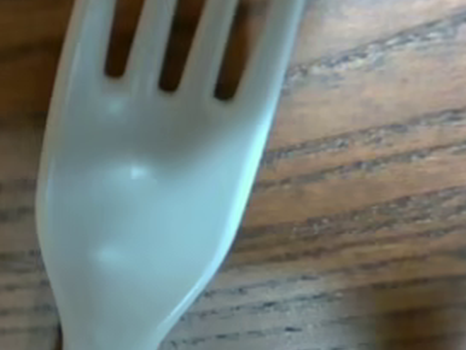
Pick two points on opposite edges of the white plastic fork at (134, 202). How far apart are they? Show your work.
Actual size ≈ 2.6 cm
Opposite edges: (39, 178), (235, 229)
Apparent size = sqrt((235 - 39)^2 + (229 - 178)^2) = 203 px
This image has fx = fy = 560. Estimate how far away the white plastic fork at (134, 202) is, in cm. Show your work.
Depth = focal length * actual size / apparent size = 560 * 2.6 / 203 = 7.2 cm
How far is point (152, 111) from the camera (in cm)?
6.6
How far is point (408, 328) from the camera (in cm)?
8.4
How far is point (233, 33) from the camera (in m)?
0.062
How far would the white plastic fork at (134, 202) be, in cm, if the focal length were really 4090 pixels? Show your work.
Depth = focal length * actual size / apparent size = 4090 * 2.6 / 203 = 52.4 cm
